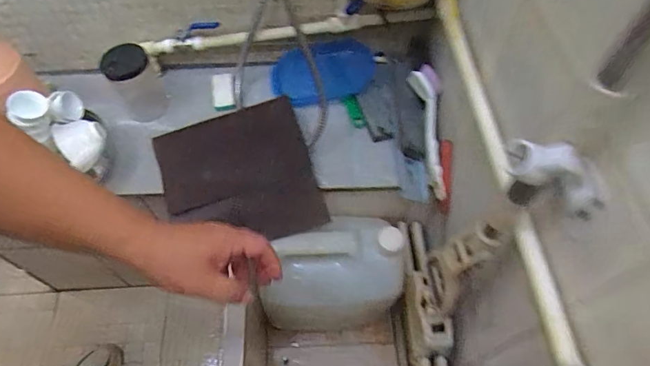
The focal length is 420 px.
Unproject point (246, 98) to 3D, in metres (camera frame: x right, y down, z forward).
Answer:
(-0.161, -0.173, 0.859)

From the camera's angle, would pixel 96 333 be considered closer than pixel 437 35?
No

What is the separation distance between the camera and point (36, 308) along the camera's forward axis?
1.114m

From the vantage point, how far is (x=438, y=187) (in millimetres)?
714

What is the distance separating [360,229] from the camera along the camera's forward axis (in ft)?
2.336

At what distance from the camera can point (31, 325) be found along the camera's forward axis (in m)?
1.094

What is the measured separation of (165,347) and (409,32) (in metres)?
0.957

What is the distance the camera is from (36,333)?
3.557 ft

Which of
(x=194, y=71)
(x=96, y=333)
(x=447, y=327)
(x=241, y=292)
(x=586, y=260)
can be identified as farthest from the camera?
(x=96, y=333)

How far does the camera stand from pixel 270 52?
32.85 inches

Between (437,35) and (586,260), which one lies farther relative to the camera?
(437,35)

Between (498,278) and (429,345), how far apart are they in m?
0.203

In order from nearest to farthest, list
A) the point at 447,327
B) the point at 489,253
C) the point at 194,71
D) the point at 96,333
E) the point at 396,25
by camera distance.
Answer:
the point at 489,253 < the point at 447,327 < the point at 396,25 < the point at 194,71 < the point at 96,333

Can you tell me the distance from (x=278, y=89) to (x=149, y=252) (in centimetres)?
51.5

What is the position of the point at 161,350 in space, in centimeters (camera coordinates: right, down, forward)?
(-42.2, 43.2, 107.8)

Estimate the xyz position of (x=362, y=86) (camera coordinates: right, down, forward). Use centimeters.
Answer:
(7.2, -18.6, 80.7)

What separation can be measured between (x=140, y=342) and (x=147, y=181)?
1.831 feet

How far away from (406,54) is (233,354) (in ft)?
2.746

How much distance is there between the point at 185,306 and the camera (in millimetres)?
1118

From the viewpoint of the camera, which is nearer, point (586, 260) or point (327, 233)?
point (586, 260)

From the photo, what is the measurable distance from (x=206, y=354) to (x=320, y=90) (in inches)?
29.12

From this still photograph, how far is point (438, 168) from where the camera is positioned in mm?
710

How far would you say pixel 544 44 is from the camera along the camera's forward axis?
0.531 m
